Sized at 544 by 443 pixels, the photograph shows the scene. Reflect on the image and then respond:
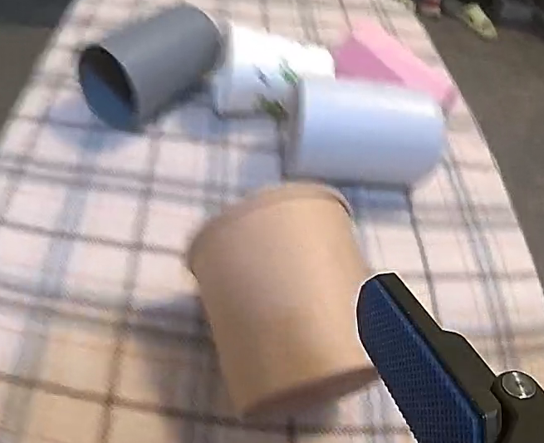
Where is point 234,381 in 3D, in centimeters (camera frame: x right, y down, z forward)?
(-1.3, 6.9, 21.4)

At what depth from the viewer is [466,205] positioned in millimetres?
366

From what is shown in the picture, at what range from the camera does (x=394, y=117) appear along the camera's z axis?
318mm

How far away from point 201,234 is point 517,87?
1528mm

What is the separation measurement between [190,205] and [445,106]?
0.213 metres

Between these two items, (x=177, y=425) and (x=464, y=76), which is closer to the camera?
(x=177, y=425)

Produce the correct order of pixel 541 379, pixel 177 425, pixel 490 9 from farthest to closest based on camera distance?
pixel 490 9
pixel 541 379
pixel 177 425

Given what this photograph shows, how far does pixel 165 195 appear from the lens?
1.093 feet

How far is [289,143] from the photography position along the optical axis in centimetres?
35.2

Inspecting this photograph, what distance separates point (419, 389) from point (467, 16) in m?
1.856

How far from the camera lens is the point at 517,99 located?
4.631 ft

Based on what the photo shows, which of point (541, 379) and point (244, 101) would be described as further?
point (244, 101)

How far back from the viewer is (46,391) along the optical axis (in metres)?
0.233

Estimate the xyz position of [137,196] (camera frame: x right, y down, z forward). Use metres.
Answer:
(-0.088, -0.016, 0.329)

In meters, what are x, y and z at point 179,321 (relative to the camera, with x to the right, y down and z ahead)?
(-0.049, 0.056, 0.276)

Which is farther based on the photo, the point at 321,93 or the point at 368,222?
the point at 368,222

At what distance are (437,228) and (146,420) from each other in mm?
226

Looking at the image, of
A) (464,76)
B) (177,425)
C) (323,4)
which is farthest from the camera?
(464,76)

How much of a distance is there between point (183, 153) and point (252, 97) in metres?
0.065

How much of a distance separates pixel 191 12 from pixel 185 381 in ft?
0.898

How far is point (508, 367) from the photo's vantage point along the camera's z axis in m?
0.283

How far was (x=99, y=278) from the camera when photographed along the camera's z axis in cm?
28.4

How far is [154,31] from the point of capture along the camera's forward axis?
0.348 metres
